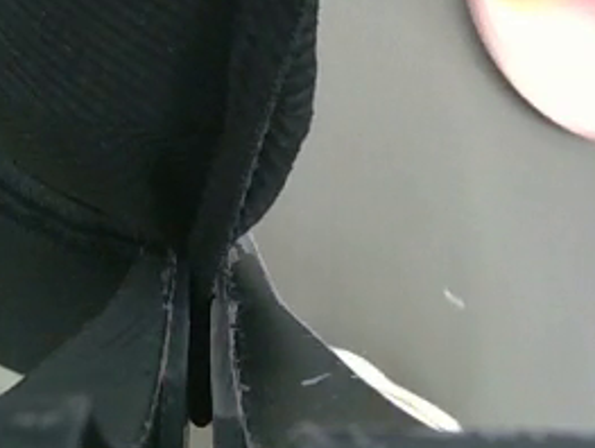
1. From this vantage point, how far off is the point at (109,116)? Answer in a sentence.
Looking through the camera, the point at (109,116) is about 12 centimeters away.
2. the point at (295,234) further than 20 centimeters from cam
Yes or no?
Yes.
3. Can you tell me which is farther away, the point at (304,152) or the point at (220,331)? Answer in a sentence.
Of the pair the point at (304,152) and the point at (220,331), the one farther out is the point at (304,152).
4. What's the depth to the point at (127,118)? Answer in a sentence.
The point at (127,118) appears at a camera distance of 12 centimeters.
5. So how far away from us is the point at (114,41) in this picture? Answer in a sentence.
Along the camera's viewing axis, the point at (114,41) is 12 centimeters out.
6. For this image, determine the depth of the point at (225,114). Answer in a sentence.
The point at (225,114) is at a depth of 12 centimeters.
